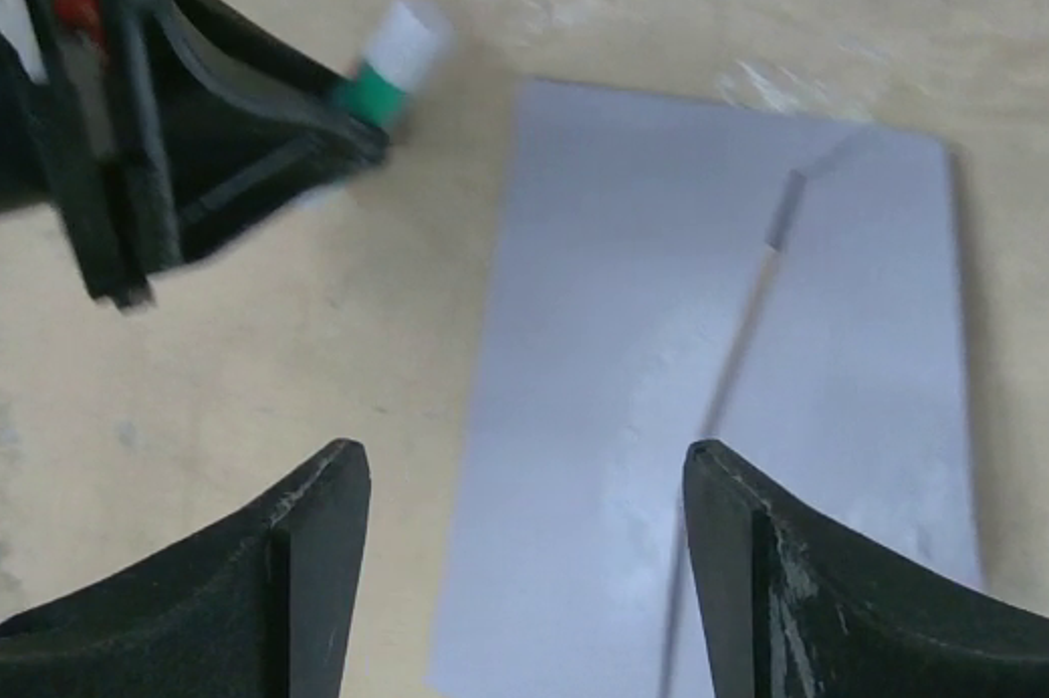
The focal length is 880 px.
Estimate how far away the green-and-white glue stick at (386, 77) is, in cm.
27.8
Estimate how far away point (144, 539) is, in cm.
41.7
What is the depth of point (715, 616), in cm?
12.8
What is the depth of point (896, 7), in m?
0.220
